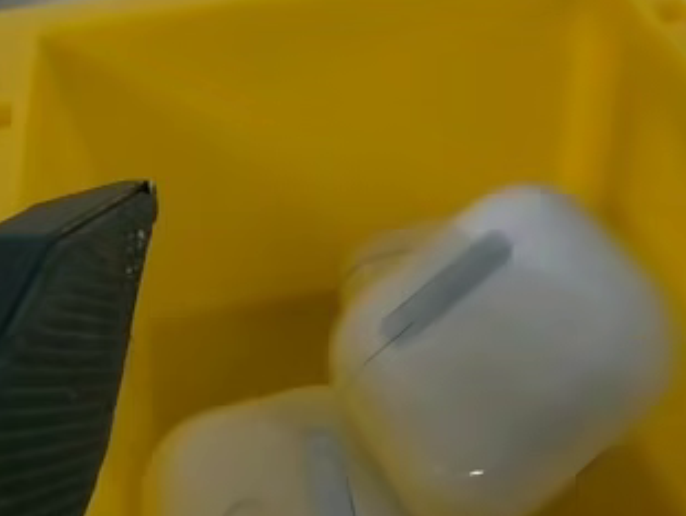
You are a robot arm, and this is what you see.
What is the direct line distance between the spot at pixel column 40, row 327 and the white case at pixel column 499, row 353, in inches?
About 3.8 inches

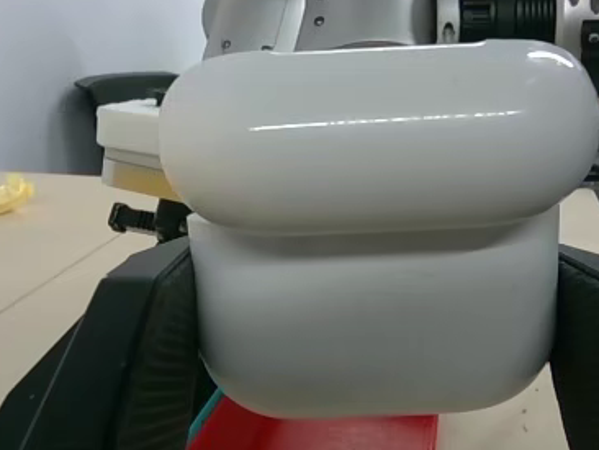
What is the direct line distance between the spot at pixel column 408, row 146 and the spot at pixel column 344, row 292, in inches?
About 0.8 inches

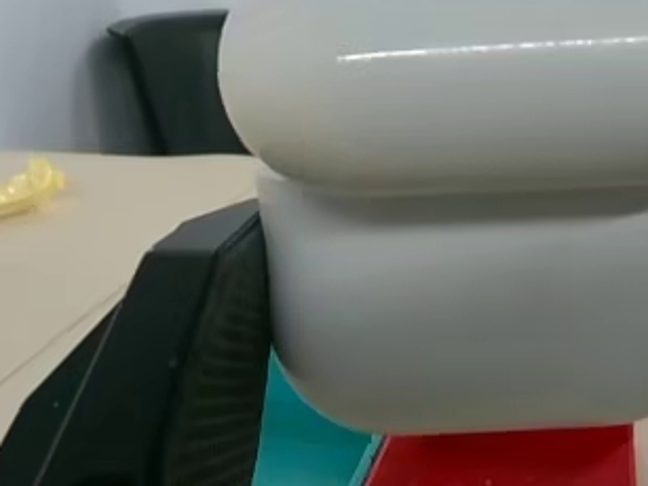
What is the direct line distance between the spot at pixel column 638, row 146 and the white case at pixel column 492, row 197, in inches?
About 0.6 inches

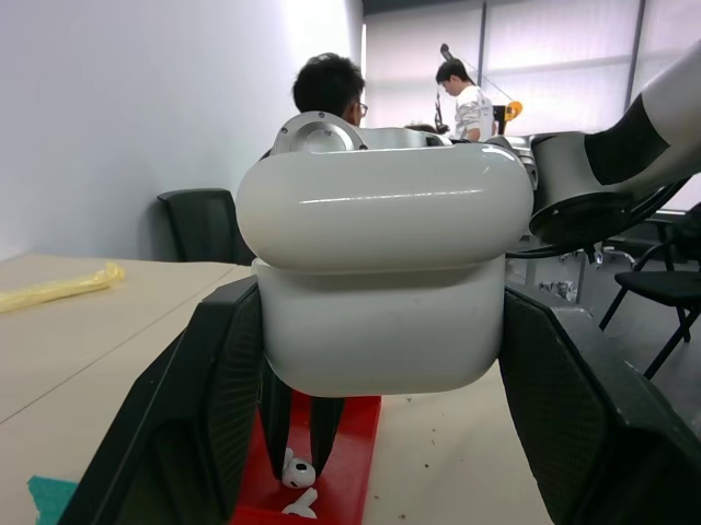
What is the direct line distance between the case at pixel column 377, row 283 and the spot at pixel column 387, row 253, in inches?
About 0.3 inches

